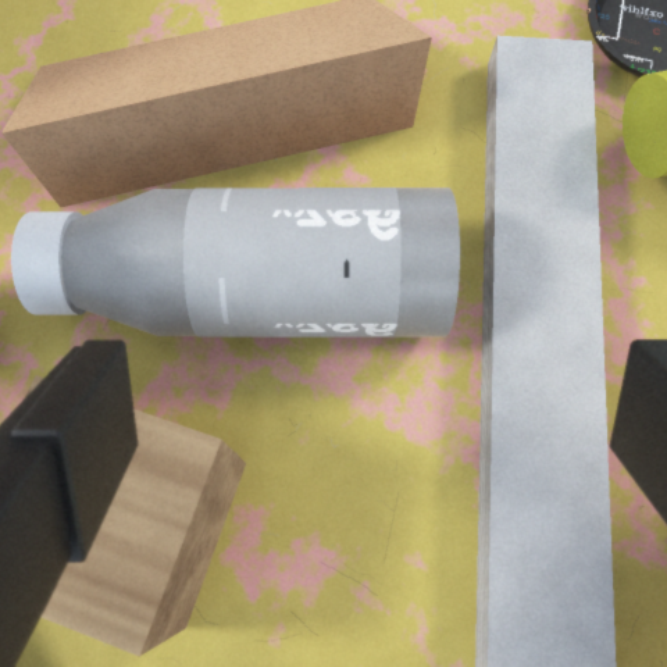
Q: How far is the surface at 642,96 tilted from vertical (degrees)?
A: 0
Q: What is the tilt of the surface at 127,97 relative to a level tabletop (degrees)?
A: 35
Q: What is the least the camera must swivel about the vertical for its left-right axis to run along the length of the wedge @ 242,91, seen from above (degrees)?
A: 14
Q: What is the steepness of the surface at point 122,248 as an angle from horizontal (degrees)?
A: 22
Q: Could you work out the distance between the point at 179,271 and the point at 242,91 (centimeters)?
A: 6
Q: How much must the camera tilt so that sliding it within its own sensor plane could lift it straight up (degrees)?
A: 72
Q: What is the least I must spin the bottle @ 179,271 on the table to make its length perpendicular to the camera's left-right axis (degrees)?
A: 88
